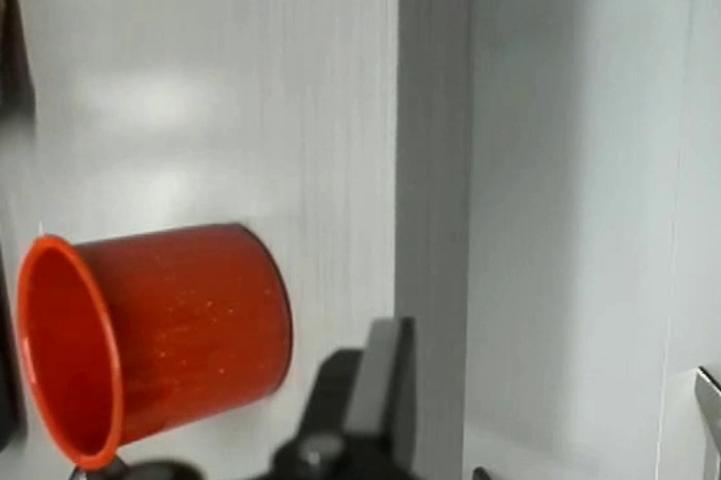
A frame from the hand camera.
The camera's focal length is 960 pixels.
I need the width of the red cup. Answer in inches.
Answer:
3.0in, roughly.
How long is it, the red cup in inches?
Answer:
It measures roughly 4.4in.
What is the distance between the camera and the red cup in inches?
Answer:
About 14.4in.
